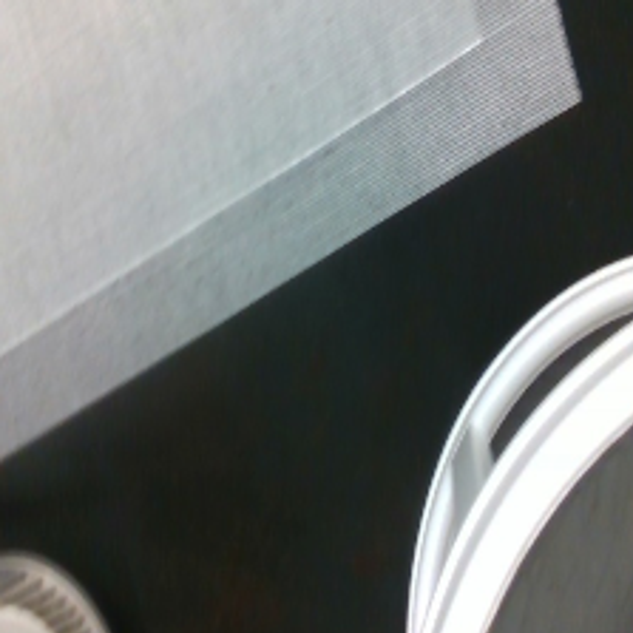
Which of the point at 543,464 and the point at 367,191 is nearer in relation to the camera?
the point at 543,464

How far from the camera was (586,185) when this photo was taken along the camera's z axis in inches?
15.79

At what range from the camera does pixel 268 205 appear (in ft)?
1.41

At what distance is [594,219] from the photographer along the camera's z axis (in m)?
0.40

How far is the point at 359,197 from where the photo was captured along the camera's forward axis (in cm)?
42.1

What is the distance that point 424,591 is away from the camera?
399mm

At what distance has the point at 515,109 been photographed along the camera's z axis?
0.41m

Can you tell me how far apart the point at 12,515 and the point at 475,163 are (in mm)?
327

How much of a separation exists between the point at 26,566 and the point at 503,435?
29.1 cm

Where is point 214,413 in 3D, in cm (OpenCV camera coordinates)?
(-6.4, 4.0, 43.8)

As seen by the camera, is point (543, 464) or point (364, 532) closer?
point (543, 464)

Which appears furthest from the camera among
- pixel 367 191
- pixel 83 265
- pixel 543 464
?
pixel 83 265

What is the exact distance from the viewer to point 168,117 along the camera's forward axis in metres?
0.44

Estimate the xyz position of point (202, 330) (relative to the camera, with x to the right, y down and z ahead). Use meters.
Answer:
(-0.071, 0.006, 0.437)

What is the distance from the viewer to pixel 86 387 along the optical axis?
1.476ft

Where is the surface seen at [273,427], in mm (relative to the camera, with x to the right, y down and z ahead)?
(-26, 46, 433)

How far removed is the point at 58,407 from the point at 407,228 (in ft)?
0.77

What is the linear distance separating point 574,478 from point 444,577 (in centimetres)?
5.2

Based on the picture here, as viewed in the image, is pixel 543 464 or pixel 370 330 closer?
pixel 543 464

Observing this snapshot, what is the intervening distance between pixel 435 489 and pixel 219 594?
0.470ft

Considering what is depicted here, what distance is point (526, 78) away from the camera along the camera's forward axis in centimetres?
40.5

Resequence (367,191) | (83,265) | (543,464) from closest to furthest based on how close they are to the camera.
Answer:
(543,464), (367,191), (83,265)

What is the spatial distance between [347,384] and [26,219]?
21.7cm
